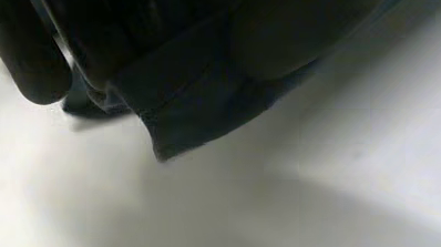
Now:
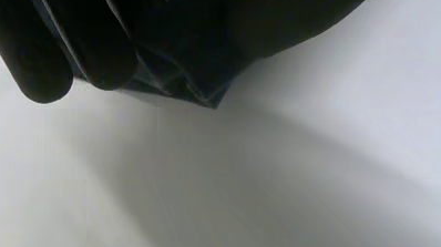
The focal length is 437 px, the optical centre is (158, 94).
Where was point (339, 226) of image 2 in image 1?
out of view
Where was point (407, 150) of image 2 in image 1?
out of view
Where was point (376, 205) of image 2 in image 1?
out of view
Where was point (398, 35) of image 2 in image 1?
out of view
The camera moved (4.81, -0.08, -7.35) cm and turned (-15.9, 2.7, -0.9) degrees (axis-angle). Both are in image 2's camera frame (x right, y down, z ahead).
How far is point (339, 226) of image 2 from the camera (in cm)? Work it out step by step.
Match in image 1: out of view, so can't triangulate
Depth by eye ≈ 15.8 cm
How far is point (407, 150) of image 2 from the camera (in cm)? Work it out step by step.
Match in image 1: out of view, so can't triangulate
Depth by eye ≈ 16.1 cm
